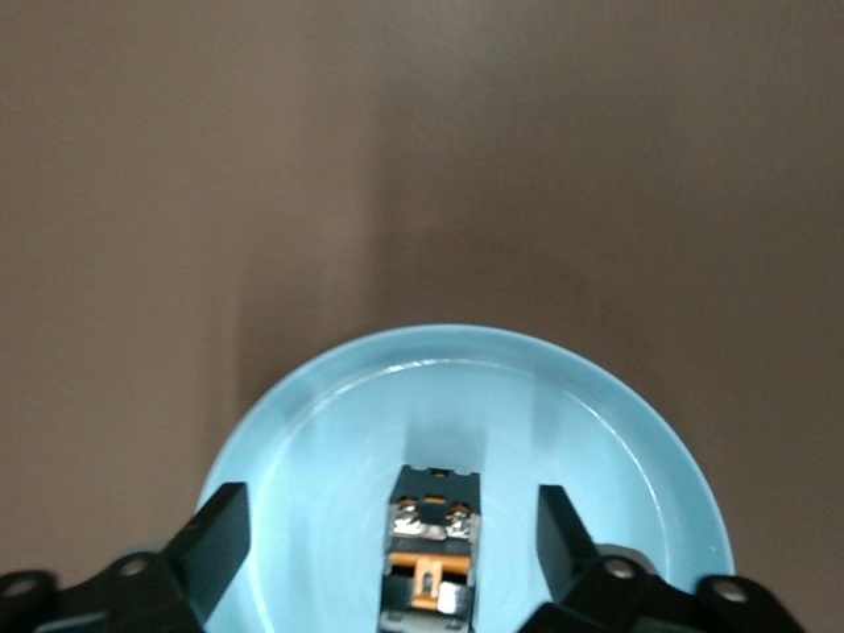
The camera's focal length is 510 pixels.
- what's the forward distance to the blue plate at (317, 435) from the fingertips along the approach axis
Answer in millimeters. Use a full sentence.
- The approach-axis offset between the TCP and the blue plate at (317, 435) is 26mm.
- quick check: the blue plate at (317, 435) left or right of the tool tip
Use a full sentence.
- In the photo, the blue plate at (317, 435) is found to the left of the gripper.
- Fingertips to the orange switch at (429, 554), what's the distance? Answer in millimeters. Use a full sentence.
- The orange switch at (429, 554) is located 18mm from the end effector's fingertips.
